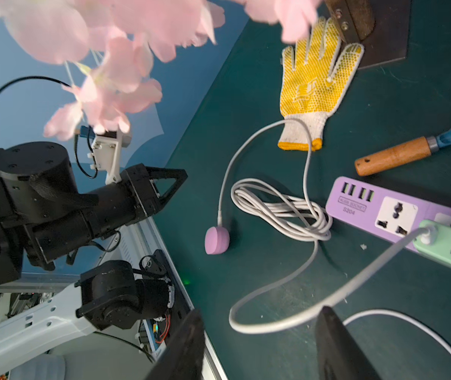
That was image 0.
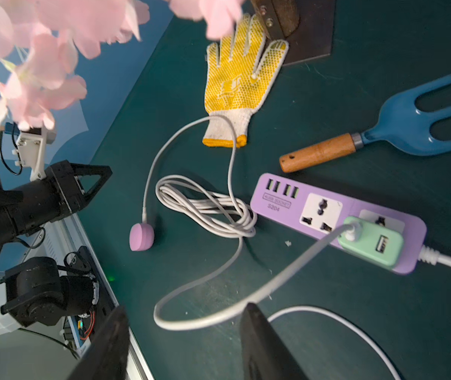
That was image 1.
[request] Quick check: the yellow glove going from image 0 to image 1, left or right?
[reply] left
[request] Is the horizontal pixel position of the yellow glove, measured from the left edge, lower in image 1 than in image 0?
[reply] yes
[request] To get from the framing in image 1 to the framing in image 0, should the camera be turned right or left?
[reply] left
